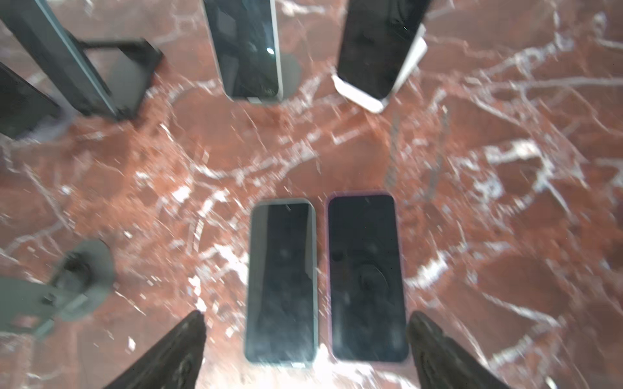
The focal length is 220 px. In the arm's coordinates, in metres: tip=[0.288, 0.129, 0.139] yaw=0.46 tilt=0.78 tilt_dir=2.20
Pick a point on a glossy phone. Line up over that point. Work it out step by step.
Glossy phone: pixel (282, 299)
Going straight down, the gripper lands at: (323, 290)
Error right in the image ≈ -0.040 m
Error up in the image ≈ -0.007 m
Image right, in the arm's axes = (cos(yaw), sin(yaw)) = (cos(0.46), sin(0.46)) = (0.896, 0.444)
Image up, in the arm's axes = (-sin(yaw), cos(yaw)) = (-0.444, 0.896)
Move = error right * image right + error up * image up = -0.040 * (0.896, 0.444) + (-0.007) * (-0.444, 0.896) = (-0.033, -0.024) m
Goal = tip + move = (0.288, 0.129) + (-0.033, -0.024) = (0.255, 0.105) m
Length of the move = sqrt((-0.033)^2 + (-0.024)^2) = 0.041 m
Already lined up (within 0.02 m)? 0.041 >= 0.02, so no
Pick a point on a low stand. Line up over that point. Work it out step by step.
Low stand: pixel (44, 305)
Going straight down, the gripper lands at: (323, 290)
Error right in the image ≈ -0.250 m
Error up in the image ≈ -0.009 m
Image right, in the arm's axes = (cos(yaw), sin(yaw)) = (cos(0.46), sin(0.46)) = (0.896, 0.444)
Image up, in the arm's axes = (-sin(yaw), cos(yaw)) = (-0.444, 0.896)
Move = error right * image right + error up * image up = -0.250 * (0.896, 0.444) + (-0.009) * (-0.444, 0.896) = (-0.220, -0.119) m
Goal = tip + move = (0.288, 0.129) + (-0.220, -0.119) = (0.068, 0.010) m
Length of the move = sqrt((-0.220)^2 + (-0.119)^2) = 0.250 m
Already lined up (within 0.02 m)? 0.250 >= 0.02, so no
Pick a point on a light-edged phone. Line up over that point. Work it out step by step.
Light-edged phone: pixel (241, 20)
Going straight down, the gripper lands at: (323, 290)
Error right in the image ≈ -0.065 m
Error up in the image ≈ 0.234 m
Image right, in the arm's axes = (cos(yaw), sin(yaw)) = (cos(0.46), sin(0.46)) = (0.896, 0.444)
Image up, in the arm's axes = (-sin(yaw), cos(yaw)) = (-0.444, 0.896)
Move = error right * image right + error up * image up = -0.065 * (0.896, 0.444) + 0.234 * (-0.444, 0.896) = (-0.162, 0.181) m
Goal = tip + move = (0.288, 0.129) + (-0.162, 0.181) = (0.126, 0.310) m
Length of the move = sqrt((-0.162)^2 + 0.181^2) = 0.243 m
Already lined up (within 0.02 m)? 0.243 >= 0.02, so no
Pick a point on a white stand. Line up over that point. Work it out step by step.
White stand: pixel (353, 93)
Going straight down, the gripper lands at: (323, 290)
Error right in the image ≈ 0.044 m
Error up in the image ≈ 0.207 m
Image right, in the arm's axes = (cos(yaw), sin(yaw)) = (cos(0.46), sin(0.46)) = (0.896, 0.444)
Image up, in the arm's axes = (-sin(yaw), cos(yaw)) = (-0.444, 0.896)
Move = error right * image right + error up * image up = 0.044 * (0.896, 0.444) + 0.207 * (-0.444, 0.896) = (-0.052, 0.205) m
Goal = tip + move = (0.288, 0.129) + (-0.052, 0.205) = (0.236, 0.334) m
Length of the move = sqrt((-0.052)^2 + 0.205^2) = 0.211 m
Already lined up (within 0.02 m)? 0.211 >= 0.02, so no
